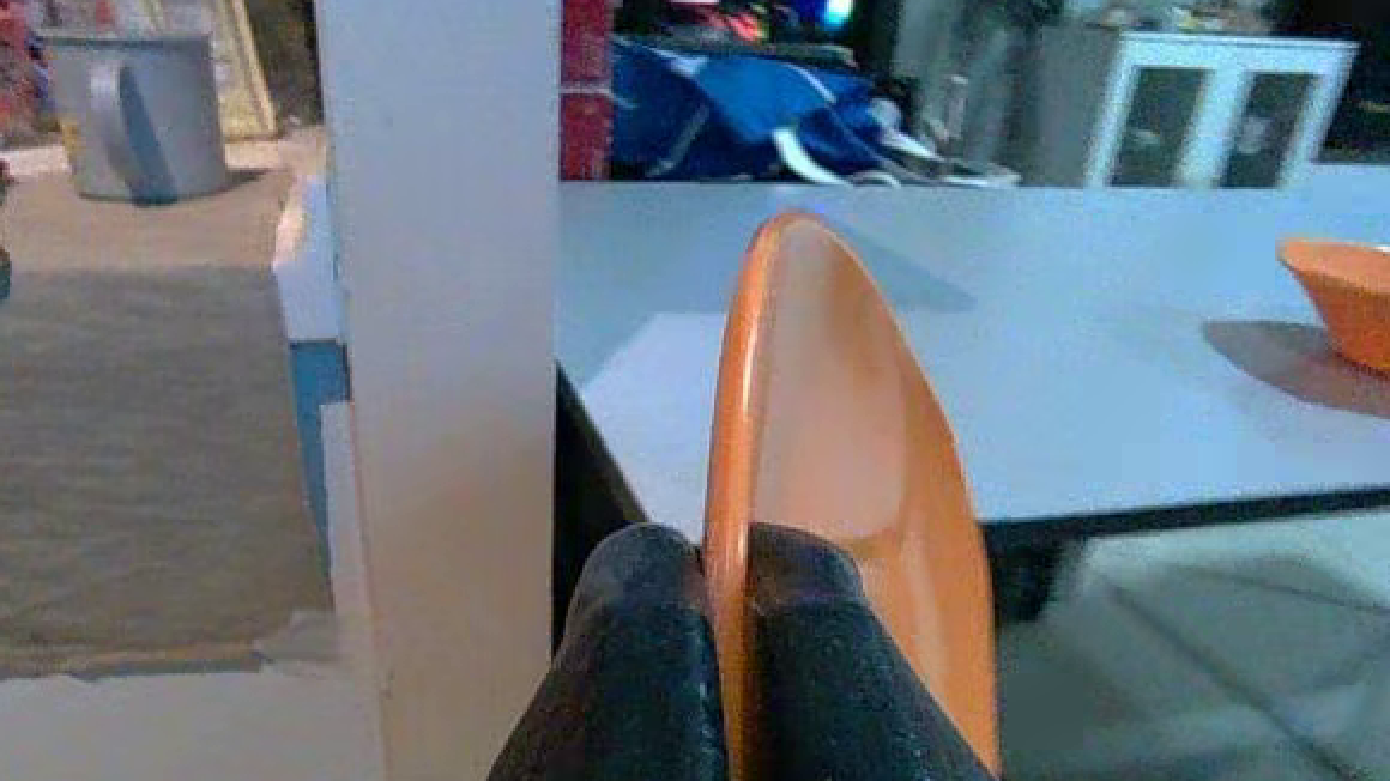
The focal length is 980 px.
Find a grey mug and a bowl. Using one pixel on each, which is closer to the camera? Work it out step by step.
Grey mug: at (135, 97), depth ~ 45.5 cm
Bowl: at (1355, 312), depth ~ 57.6 cm
Compare the depths: 45.5 < 57.6
Closer: grey mug
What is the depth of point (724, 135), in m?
1.047
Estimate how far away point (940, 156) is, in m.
1.189
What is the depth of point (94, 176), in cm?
47.0
